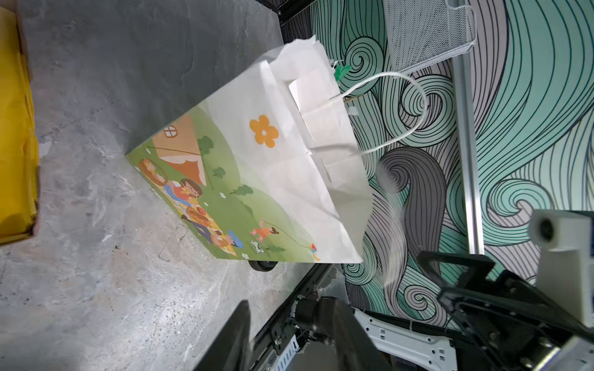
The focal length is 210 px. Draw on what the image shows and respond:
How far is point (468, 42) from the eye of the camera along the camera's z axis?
41.5cm

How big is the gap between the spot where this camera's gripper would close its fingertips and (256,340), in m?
0.428

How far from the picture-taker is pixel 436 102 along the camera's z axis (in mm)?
532

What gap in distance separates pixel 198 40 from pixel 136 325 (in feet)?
1.505

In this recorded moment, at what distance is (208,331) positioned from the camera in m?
0.360

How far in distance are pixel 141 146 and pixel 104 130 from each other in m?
0.074

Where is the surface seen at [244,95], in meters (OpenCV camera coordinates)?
(-0.034, -0.064, 0.148)

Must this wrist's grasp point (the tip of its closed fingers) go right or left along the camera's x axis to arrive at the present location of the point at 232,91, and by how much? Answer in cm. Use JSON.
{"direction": "left", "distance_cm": 4.3}

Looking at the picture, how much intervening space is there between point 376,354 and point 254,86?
14.7 cm

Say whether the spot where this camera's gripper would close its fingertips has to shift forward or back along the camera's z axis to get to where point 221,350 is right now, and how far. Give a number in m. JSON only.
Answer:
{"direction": "back", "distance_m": 0.029}

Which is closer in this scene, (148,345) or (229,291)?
(148,345)

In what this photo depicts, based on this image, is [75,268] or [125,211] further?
[125,211]

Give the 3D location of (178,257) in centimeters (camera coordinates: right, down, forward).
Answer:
(-18.3, 9.9, 33.1)

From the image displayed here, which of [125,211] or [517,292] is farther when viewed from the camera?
[125,211]

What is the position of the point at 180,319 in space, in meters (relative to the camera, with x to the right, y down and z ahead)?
(-0.176, 0.187, 0.325)

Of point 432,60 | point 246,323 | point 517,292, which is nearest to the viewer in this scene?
point 246,323

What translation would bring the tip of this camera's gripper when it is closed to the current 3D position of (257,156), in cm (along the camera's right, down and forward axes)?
(-2.9, -7.8, 8.4)

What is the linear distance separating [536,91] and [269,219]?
623mm

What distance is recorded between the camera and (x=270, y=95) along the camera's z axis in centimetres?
14.2

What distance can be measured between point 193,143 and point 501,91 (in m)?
0.644

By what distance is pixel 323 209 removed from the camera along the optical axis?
0.186 meters

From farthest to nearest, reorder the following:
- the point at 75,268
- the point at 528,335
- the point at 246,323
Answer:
the point at 75,268 → the point at 528,335 → the point at 246,323

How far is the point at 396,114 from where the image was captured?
589mm

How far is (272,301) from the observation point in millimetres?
484

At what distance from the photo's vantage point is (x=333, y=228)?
7.73 inches

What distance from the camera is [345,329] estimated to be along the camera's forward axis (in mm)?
78

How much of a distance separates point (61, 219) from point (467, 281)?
0.478 metres
